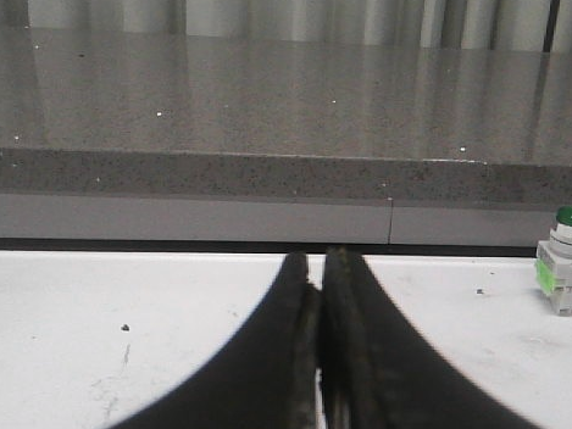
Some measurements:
Operator: Need depth of the spot at pixel (528, 230) from the camera. Give it in m.
Robot: 0.550 metres
Operator: The spot at pixel (566, 249) is how far from the camera? Give it in m.
Robot: 0.447 metres
Operator: what is the distance from camera to the spot at pixel (239, 196) minus the distance to the spot at pixel (132, 380)
Give it in m.
Robot: 0.130 metres
